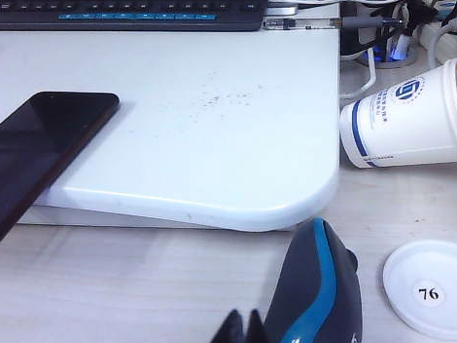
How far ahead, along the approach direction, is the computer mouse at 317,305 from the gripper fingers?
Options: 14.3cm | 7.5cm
7.5cm
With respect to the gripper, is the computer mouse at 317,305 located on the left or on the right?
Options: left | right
right
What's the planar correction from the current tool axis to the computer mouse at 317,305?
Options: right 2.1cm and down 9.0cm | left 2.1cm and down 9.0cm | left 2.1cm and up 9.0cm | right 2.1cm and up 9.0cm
right 2.1cm and down 9.0cm
